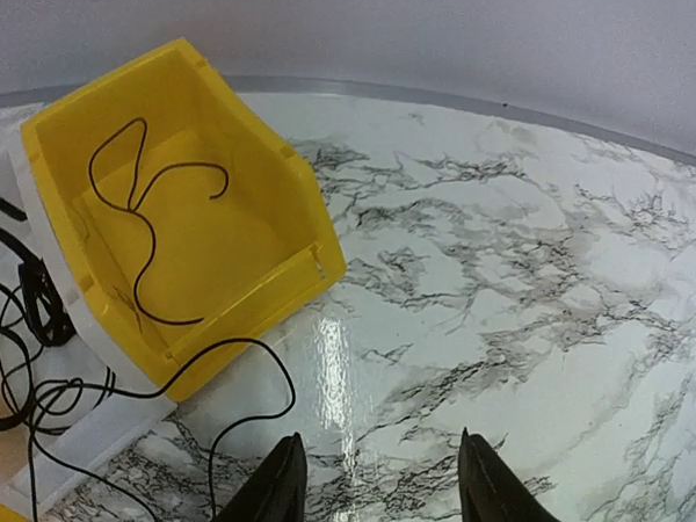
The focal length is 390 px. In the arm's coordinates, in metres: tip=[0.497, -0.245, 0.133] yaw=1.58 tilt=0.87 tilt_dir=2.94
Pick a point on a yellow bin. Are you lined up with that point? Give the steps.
Yellow bin: at (191, 223)
Where the gripper would land if it went straight down: (329, 432)
Gap right in the image: about -0.096 m
Gap up in the image: about 0.125 m
Image right, in the arm's axes = (cos(yaw), sin(yaw)) = (cos(1.58), sin(1.58)) = (-0.009, 1.000)
Image up, in the arm's axes = (-sin(yaw), cos(yaw)) = (-1.000, -0.009)
Move = gap right * image right + gap up * image up = -0.096 * (-0.009, 1.000) + 0.125 * (-1.000, -0.009) = (-0.124, -0.097) m
Target = tip + move = (0.497, -0.245) + (-0.124, -0.097) = (0.373, -0.342) m
Distance to move = sqrt((-0.124)^2 + (-0.097)^2) = 0.157 m
Lined up (within 0.02 m)? 0.157 >= 0.02, so no
